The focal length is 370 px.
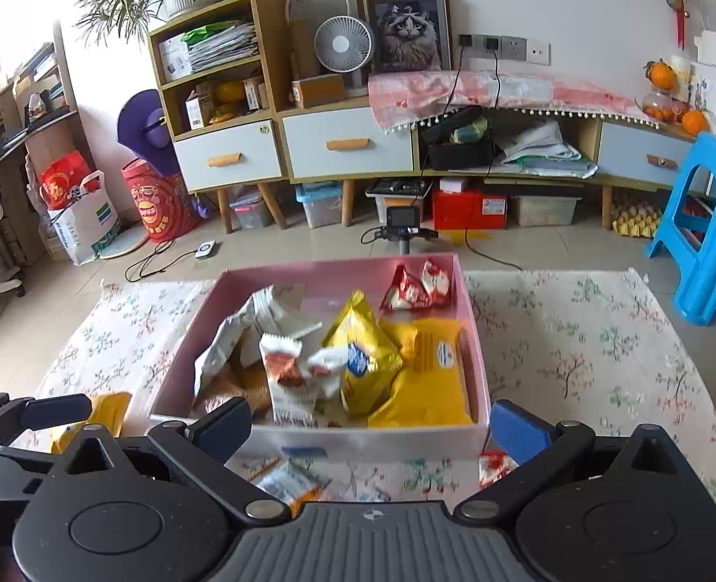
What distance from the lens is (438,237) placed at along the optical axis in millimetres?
1079

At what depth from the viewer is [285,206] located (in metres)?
1.254

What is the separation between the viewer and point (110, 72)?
112.0 centimetres

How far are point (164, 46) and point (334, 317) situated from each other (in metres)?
1.120

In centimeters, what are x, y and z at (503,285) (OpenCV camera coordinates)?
(15.9, -0.8, 38.0)

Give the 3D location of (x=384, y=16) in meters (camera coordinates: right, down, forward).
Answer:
(0.072, -0.879, 0.932)

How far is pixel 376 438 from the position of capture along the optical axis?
0.714 ft

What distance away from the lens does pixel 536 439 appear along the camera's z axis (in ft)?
0.298

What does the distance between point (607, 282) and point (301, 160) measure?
2.964 feet

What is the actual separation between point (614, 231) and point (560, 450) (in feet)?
4.153

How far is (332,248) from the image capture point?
111.2 cm

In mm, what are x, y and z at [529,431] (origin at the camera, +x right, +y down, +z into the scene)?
(51, 41, 95)

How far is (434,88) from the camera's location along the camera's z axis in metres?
0.878

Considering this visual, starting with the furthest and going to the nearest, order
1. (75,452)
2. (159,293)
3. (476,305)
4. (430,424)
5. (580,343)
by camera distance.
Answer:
(159,293) > (476,305) > (580,343) > (430,424) > (75,452)

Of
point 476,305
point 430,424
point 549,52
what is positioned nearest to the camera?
point 430,424

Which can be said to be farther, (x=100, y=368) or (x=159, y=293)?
(x=159, y=293)

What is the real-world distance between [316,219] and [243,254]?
269mm

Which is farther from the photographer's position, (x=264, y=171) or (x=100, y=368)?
(x=264, y=171)

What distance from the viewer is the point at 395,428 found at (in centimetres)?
21.4

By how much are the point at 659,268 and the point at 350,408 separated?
1.108 m

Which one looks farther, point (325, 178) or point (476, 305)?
point (325, 178)

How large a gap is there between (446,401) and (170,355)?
0.296 meters

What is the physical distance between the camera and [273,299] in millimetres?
313
